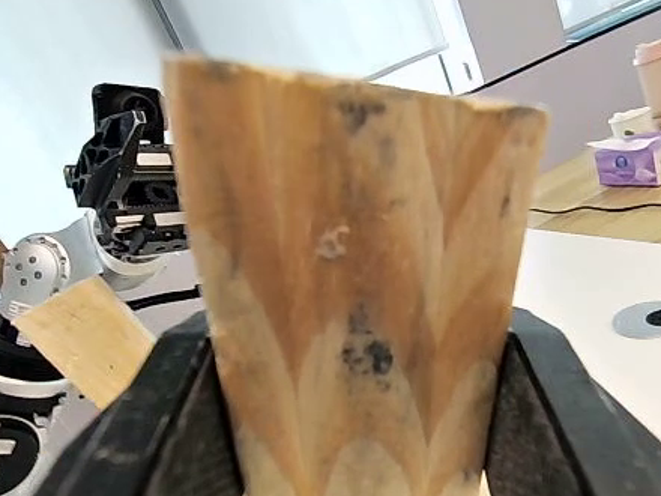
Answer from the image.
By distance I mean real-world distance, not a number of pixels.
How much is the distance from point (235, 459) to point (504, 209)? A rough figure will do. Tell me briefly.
Estimated: 6cm.

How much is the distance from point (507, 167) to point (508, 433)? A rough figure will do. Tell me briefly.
Estimated: 4cm.

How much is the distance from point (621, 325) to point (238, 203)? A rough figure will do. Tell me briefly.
Estimated: 44cm.

